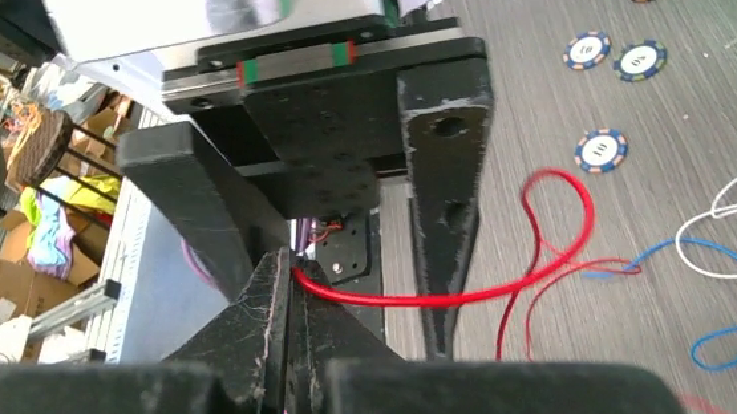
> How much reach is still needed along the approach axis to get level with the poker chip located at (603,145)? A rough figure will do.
10 inches
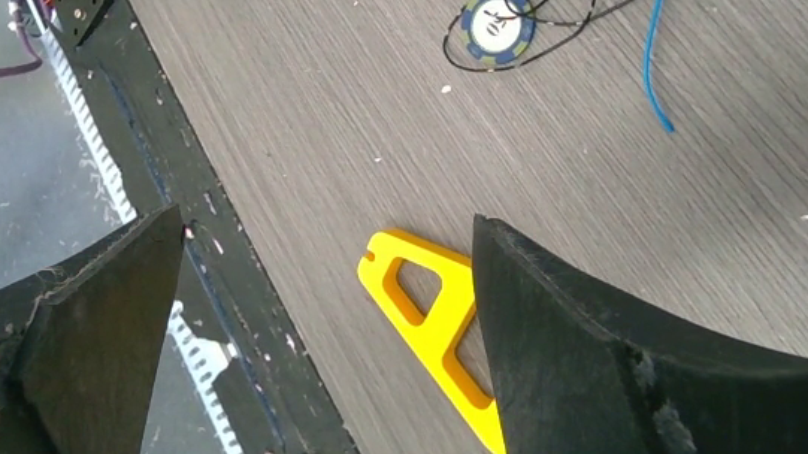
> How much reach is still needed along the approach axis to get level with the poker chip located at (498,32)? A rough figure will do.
7 inches
